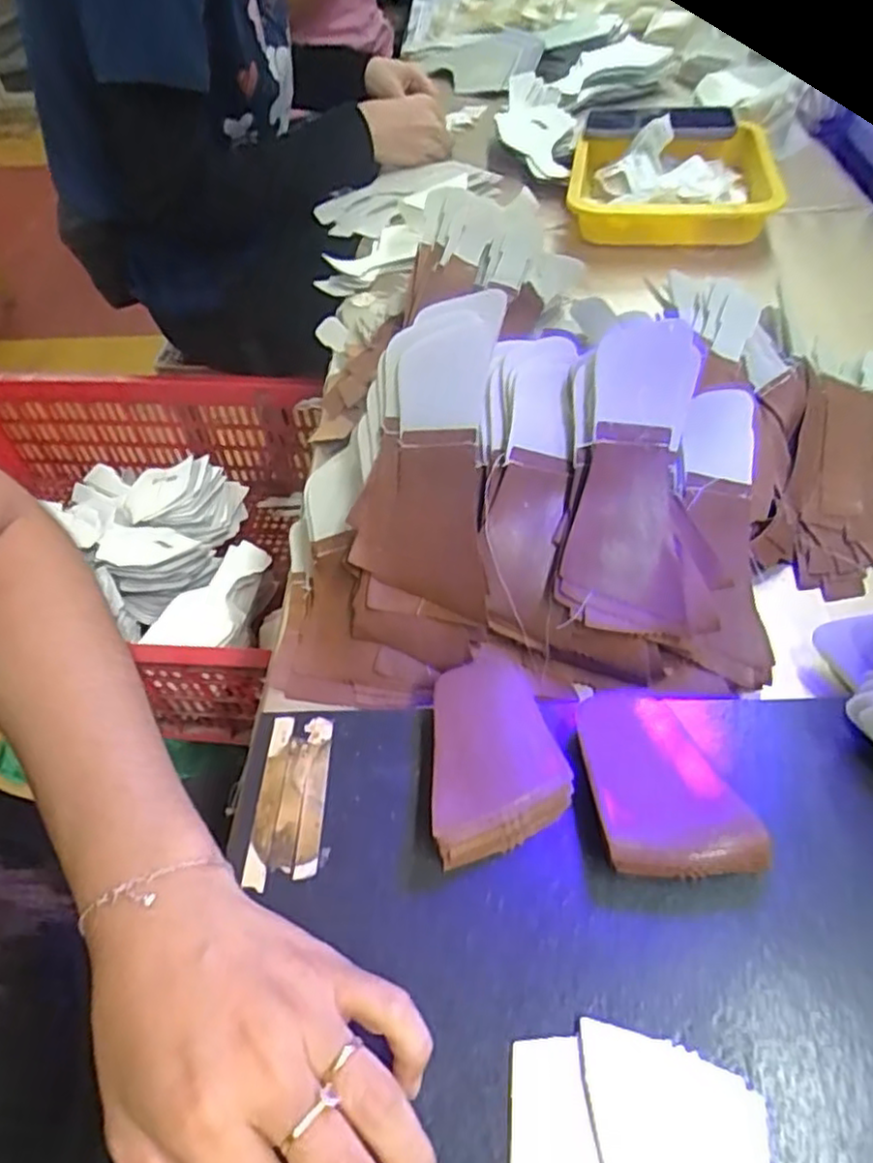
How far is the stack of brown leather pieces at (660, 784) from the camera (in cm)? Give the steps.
Edges: (579, 704), (766, 867)
Real span: about 10.9 cm
Span in the image = sqrt((766 - 579)^2 + (867 - 704)^2) = 248 px
Focal length: about 690 px
Distance = focal length * real span / span in the image = 690 * 10.9 / 248 = 30.3 cm
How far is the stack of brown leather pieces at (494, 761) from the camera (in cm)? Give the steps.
Edges: (489, 651), (489, 857)
Real span: about 9.6 cm
Span in the image = 857 - 651 = 206 px
Distance = focal length * real span / span in the image = 690 * 9.6 / 206 = 32.2 cm
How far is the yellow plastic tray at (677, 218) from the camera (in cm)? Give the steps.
Edges: (565, 203), (785, 184)
Real span: about 23.3 cm
Span in the image = sqrt((785 - 565)^2 + (203 - 184)^2) = 221 px
Distance = focal length * real span / span in the image = 690 * 23.3 / 221 = 72.7 cm
